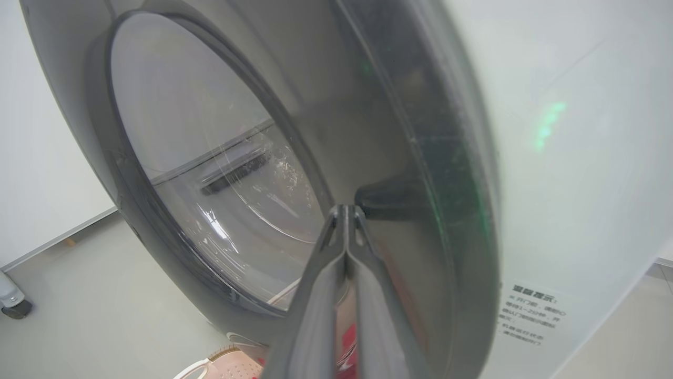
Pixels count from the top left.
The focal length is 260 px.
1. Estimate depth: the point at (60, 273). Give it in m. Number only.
0.721
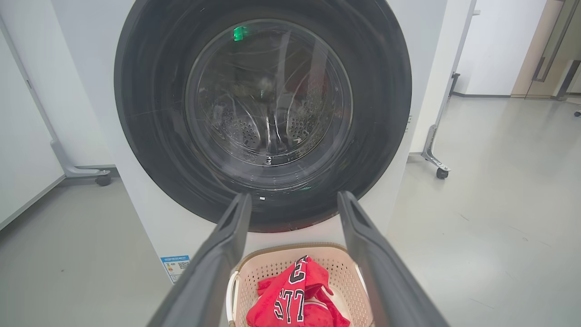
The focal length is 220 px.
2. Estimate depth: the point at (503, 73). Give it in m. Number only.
2.602
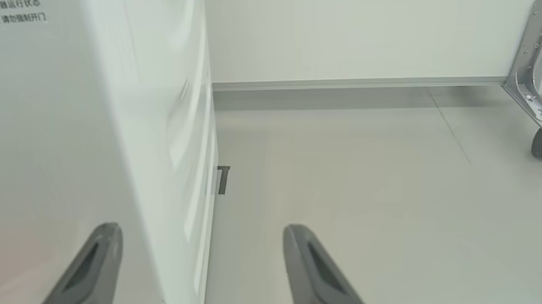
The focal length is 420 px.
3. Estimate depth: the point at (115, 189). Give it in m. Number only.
0.231
